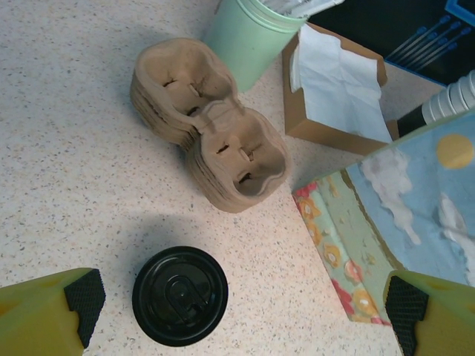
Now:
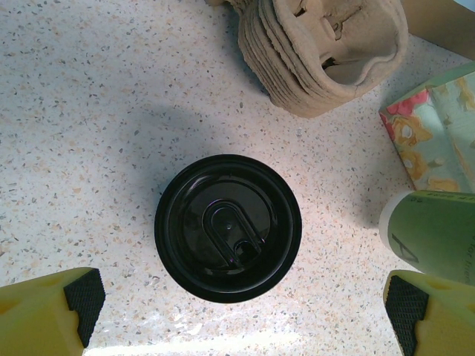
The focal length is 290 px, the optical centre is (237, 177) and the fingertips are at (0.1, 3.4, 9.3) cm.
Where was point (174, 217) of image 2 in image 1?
[145, 290]
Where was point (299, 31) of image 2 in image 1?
[218, 169]
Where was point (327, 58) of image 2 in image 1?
[245, 174]
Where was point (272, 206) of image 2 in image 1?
[212, 279]
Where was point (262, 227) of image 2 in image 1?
[205, 293]
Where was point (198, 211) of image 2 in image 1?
[161, 284]
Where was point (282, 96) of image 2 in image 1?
[215, 202]
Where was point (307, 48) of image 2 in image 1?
[224, 178]
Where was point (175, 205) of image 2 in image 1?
[146, 281]
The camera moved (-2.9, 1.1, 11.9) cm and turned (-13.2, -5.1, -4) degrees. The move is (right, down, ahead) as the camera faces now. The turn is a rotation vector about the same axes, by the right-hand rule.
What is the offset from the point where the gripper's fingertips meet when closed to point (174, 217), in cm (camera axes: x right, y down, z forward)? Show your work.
Match in image 1: (145, 290)
Lens distortion: small
Without the rotation = (145, 290) rotated by (13.2, 5.1, 4) degrees = (172, 211)
Parallax in y = 211 - 217 = -6 px, too small to triangulate
Depth ≈ 18.1 cm
Right of the camera = (x - centre x) × depth / focal length = (174 - 237) × 18.1 / 290 = -3.9 cm
Down from the camera = (y - centre y) × depth / focal length = (217 - 177) × 18.1 / 290 = 2.5 cm
From the fingertips = (right, down, depth) - fingertips = (-3.9, 2.5, 18.1) - (0.1, 3.4, 9.3) = (-4.0, -0.9, 8.8) cm
Would the fingertips close on that exact spot? no
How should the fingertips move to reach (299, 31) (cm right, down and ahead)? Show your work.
Match in image 1: (218, 169)
Lens distortion: small
Without the rotation = (218, 169) rotated by (13.2, 5.1, 4) degrees = (247, 100)
Parallax in y = 100 - 31 = 69 px
Pixels from centre = 100 - 177 = -77 px
Depth = (focal length × move down - pixels from centre × move ahead) / parallax = (290 × 1.1 - (-77) × 11.9) / 69 = (319 - (-916.3)) / 69 = 1235.3 / 69 = 17.9 cm
Right of the camera = (x - centre x) × depth / focal length = (299 - 237) × 17.9 / 290 = 3.8 cm
Down from the camera = (y - centre y) × depth / focal length = (31 - 177) × 17.9 / 290 = -9.0 cm
From the fingertips = (right, down, depth) - fingertips = (3.8, -9.0, 17.9) - (0.1, 3.4, 9.3) = (3.7, -12.4, 8.6) cm
Would the fingertips close on that exact spot? no
